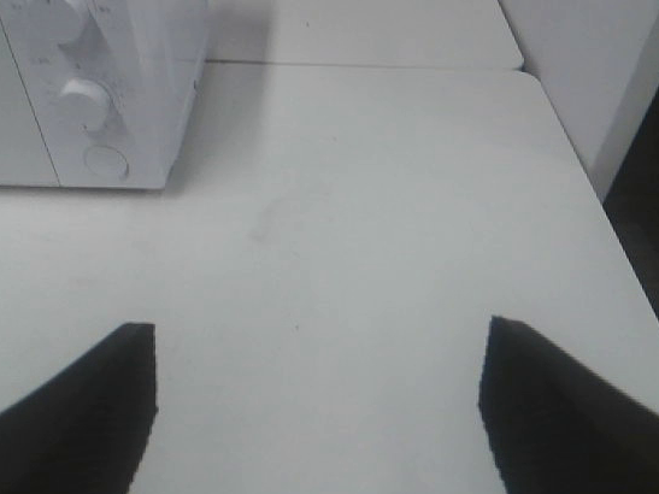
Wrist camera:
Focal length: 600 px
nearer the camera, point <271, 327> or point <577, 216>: Point <271, 327>.
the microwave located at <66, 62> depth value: 439 mm.
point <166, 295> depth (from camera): 477 mm.
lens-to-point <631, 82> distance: 537 mm.
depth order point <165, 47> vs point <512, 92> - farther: Point <512, 92>.
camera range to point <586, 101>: 613 mm.
